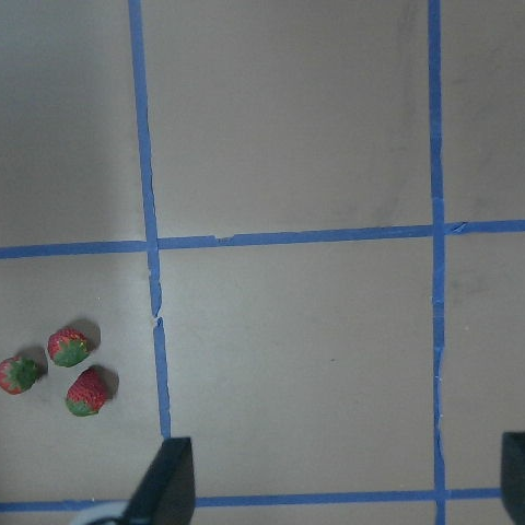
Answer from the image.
What distance separates the small red green-capped strawberry at (18, 372) from the camera? Use millimetres.
=> Roughly 428 mm
The small red green-capped strawberry at (18, 372), left or right of the fingertips, and how much? Use millimetres.
=> Left 258 mm
